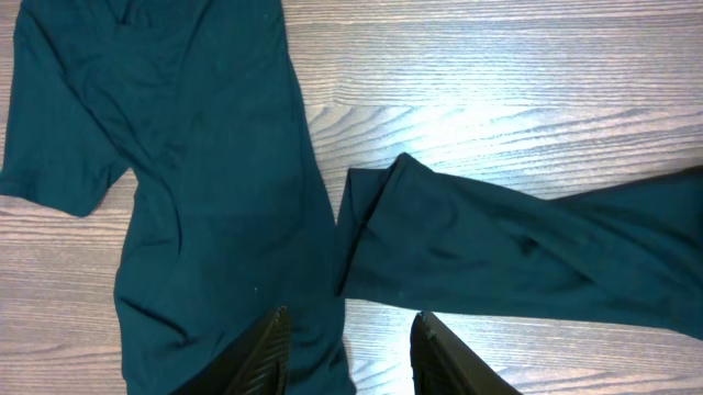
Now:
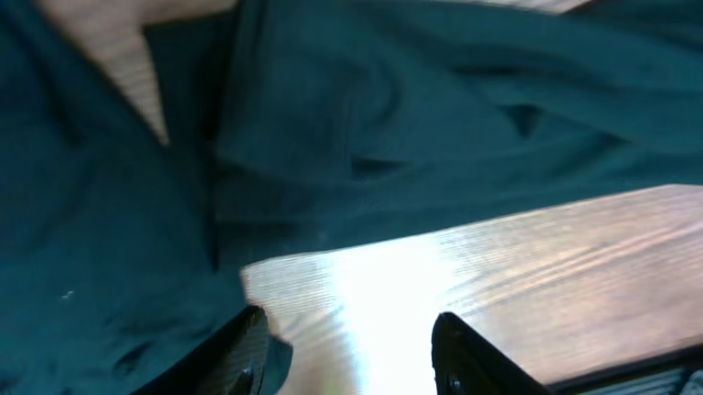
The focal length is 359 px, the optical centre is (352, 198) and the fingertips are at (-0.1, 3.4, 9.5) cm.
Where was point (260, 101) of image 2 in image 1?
[392, 207]
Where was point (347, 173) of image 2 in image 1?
[425, 254]
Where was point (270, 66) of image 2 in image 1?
[400, 193]
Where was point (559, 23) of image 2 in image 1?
[541, 204]
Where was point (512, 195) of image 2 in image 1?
[521, 296]
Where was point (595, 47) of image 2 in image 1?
[562, 218]
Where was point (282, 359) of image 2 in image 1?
[344, 392]
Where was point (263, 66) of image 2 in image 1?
[397, 192]
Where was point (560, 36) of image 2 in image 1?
[540, 209]
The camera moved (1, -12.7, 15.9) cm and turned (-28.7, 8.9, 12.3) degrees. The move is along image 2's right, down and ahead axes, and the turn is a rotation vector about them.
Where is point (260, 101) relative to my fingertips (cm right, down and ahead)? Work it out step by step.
Match in image 1: (392, 207)
Lens distortion: small
Corrected for the turn = (392, 207) rotated by (28.7, -8.9, -12.3) degrees = (317, 11)
Disparity in y = 11 - 101 = -90 px
Pixels from centre = 11 - 198 = -187 px
Depth = (focal length * move down - pixels from centre * move ahead) / disparity = (359 * (-12.7) - (-187) * 15.9) / (-90) = (-4559.3 - (-2973.3)) / (-90) = -1586 / (-90) = 17.6 cm
Right of the camera = (x - centre x) * depth / focal length = (260 - 352) * 17.6 / 359 = -4.5 cm
Down from the camera = (y - centre y) * depth / focal length = (101 - 198) * 17.6 / 359 = -4.8 cm
From the fingertips = (right, down, depth) - fingertips = (-4.5, -4.8, 17.6) - (-0.1, 3.4, 9.5) = (-4.4, -8.2, 8.1) cm
If I closed now, would that point be between the fingertips? no
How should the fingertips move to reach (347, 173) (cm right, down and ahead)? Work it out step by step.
Match in image 1: (425, 254)
Lens distortion: small
Corrected for the turn = (425, 254) rotated by (28.7, -8.9, -12.3) degrees = (360, 58)
Disparity in y = 58 - 173 = -115 px
Pixels from centre = 58 - 198 = -140 px
Depth = (focal length * move down - pixels from centre * move ahead) / disparity = (359 * (-12.7) - (-140) * 15.9) / (-115) = (-4559.3 - (-2226)) / (-115) = -2333.3 / (-115) = 20.3 cm
Right of the camera = (x - centre x) * depth / focal length = (347 - 352) * 20.3 / 359 = -0.3 cm
Down from the camera = (y - centre y) * depth / focal length = (173 - 198) * 20.3 / 359 = -1.4 cm
From the fingertips = (right, down, depth) - fingertips = (-0.3, -1.4, 20.3) - (-0.1, 3.4, 9.5) = (-0.2, -4.8, 10.8) cm
If I closed now, would that point be between the fingertips? no
